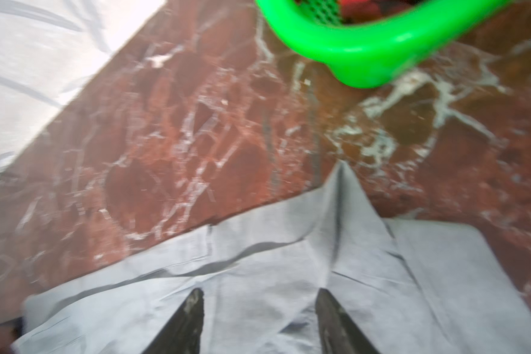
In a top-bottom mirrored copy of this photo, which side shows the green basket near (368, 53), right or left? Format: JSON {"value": "right"}
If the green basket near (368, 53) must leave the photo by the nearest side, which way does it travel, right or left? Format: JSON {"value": "right"}
